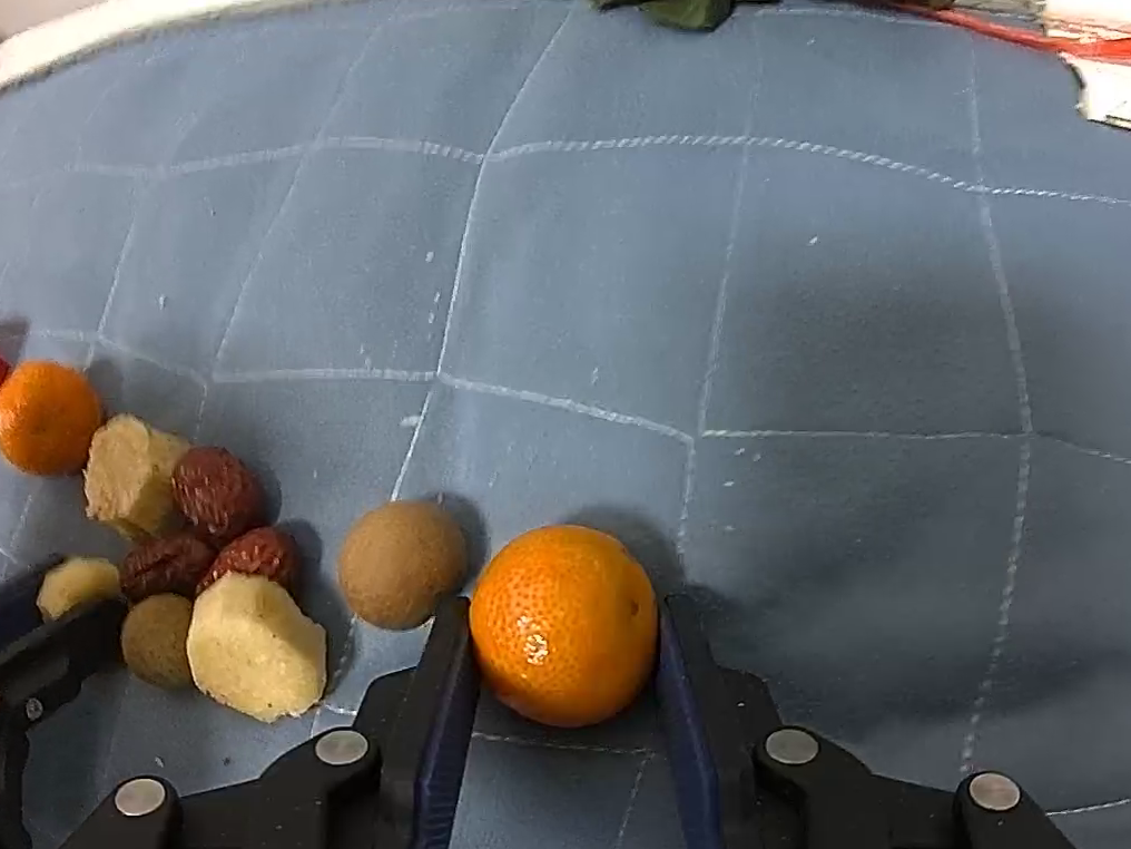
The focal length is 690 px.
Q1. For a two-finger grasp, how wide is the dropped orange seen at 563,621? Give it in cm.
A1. 3.0 centimeters

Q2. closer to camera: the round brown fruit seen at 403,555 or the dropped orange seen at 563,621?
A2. the dropped orange

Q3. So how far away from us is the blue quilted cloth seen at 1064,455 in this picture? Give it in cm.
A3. 11.2 centimeters

